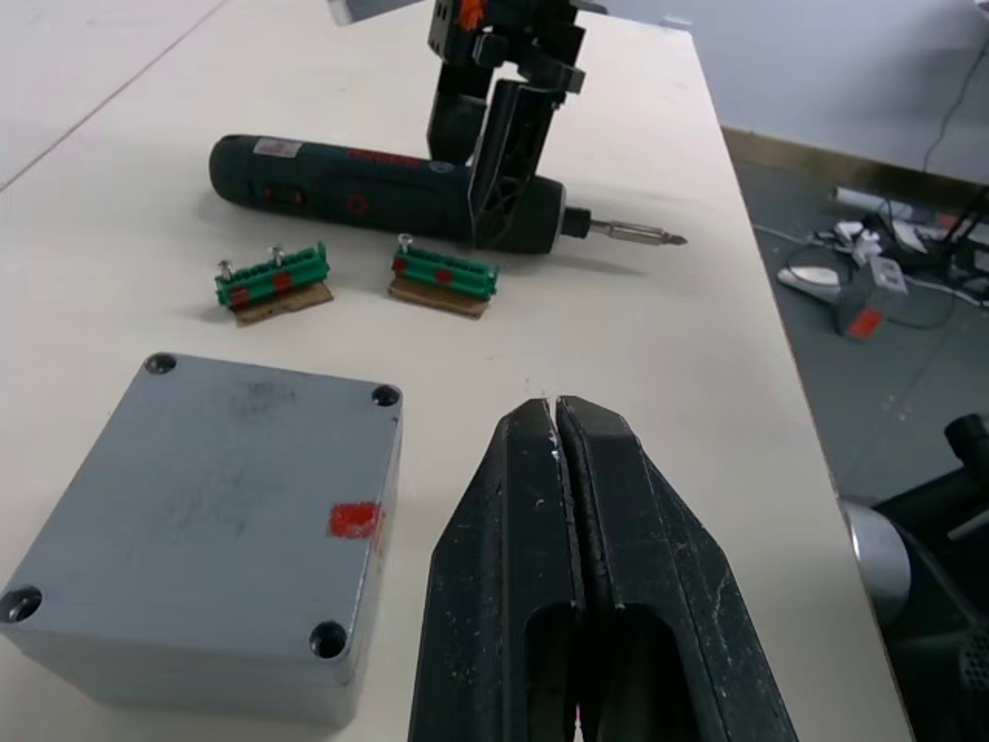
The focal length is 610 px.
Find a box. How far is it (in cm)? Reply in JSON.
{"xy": [209, 510], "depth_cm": 13.8}
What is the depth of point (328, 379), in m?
0.170
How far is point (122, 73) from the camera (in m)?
0.383
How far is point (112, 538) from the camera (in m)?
0.129
